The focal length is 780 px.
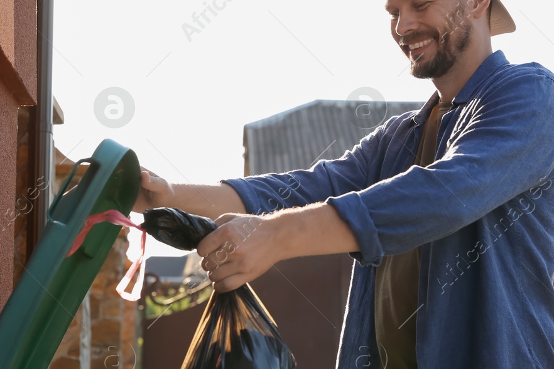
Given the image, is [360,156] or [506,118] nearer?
[506,118]

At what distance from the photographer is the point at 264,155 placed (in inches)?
612

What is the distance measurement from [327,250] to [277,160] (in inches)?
543

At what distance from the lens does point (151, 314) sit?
6948 mm

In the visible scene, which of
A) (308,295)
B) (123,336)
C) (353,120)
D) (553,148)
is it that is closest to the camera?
(553,148)

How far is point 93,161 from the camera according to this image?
5.33ft

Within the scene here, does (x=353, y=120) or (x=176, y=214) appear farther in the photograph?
(x=353, y=120)

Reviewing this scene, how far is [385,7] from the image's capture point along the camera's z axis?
2.31m

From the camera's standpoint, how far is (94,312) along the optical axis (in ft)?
18.1

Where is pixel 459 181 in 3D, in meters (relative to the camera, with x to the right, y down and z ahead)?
(0.38, 0.00, 1.66)

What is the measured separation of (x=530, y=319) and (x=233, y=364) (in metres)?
0.75

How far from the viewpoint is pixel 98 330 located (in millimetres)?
5504

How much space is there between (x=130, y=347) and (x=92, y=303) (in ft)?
1.47

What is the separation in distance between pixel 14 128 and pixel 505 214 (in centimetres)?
167

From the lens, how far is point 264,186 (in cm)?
234

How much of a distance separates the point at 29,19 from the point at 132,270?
147 centimetres

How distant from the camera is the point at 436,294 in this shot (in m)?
1.87

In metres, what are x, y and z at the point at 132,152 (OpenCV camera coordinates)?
(-0.32, -0.07, 1.74)

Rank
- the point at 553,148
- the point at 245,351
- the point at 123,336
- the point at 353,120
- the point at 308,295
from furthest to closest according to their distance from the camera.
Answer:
1. the point at 353,120
2. the point at 308,295
3. the point at 123,336
4. the point at 553,148
5. the point at 245,351

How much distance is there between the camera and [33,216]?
348cm

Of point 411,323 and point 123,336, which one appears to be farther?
point 123,336

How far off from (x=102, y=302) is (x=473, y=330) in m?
4.10

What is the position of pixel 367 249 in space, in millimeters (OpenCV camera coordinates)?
(186, 134, 1605)
